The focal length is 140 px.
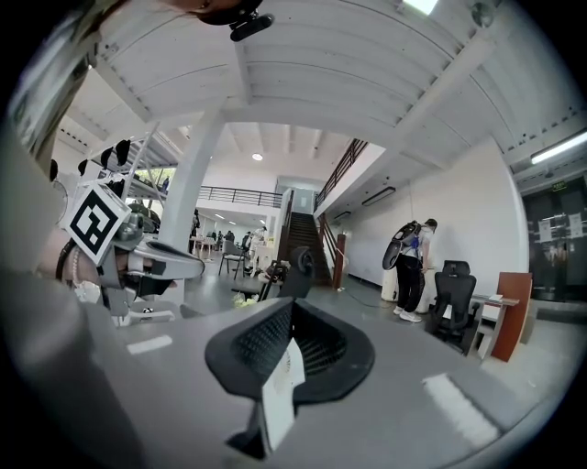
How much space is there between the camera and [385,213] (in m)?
3.34

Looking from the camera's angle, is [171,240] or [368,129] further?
[368,129]

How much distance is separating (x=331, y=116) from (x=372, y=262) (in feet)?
12.21

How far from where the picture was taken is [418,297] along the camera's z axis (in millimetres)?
1481

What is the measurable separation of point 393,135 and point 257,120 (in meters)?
1.81

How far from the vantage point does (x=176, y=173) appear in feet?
3.72

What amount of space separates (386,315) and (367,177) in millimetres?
2487

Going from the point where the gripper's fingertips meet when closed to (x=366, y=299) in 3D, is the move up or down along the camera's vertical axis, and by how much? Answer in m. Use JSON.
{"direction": "down", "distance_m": 1.316}

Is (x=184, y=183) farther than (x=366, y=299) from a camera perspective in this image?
No

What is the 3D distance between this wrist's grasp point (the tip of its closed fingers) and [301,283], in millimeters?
778

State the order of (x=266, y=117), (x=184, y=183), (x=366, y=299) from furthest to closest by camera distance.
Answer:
(x=366, y=299) > (x=266, y=117) > (x=184, y=183)

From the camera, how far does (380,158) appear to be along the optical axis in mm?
1871

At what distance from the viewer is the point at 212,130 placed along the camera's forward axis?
4.286 feet

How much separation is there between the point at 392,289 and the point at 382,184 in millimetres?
2397

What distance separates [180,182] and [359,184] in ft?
10.28

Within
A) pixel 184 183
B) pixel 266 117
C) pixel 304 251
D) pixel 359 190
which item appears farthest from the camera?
pixel 359 190

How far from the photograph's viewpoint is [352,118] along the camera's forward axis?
1350 mm

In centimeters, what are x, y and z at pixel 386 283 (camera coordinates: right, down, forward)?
(178.9, 102.7, 236.3)

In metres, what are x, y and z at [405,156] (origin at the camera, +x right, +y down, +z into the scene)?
(1.933, -1.334, 1.881)

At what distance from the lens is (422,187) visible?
7.143 feet

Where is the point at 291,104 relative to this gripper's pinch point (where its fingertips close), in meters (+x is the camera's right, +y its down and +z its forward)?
(-0.049, -1.517, 1.157)

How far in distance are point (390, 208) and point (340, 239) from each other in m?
1.58

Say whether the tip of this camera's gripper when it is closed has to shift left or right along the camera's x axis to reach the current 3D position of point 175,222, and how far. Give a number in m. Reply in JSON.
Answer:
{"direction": "left", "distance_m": 1.158}

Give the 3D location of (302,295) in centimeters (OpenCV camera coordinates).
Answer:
(3.5, 36.4, 74.8)

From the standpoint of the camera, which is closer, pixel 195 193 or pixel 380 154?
pixel 195 193

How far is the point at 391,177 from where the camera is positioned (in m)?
2.61

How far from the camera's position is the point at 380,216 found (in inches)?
140.68
